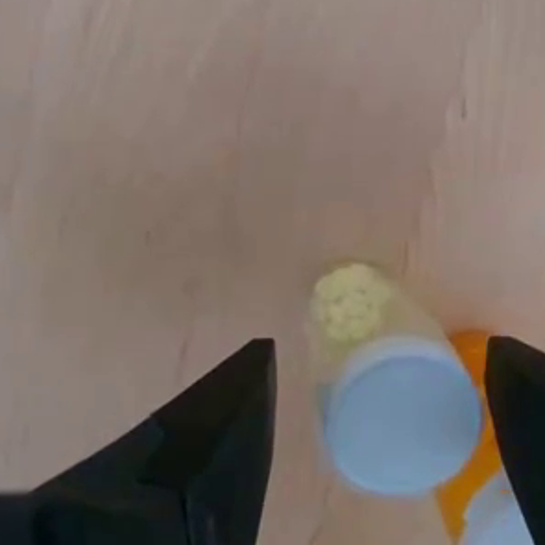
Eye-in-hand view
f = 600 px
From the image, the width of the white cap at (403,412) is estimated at 27 mm.
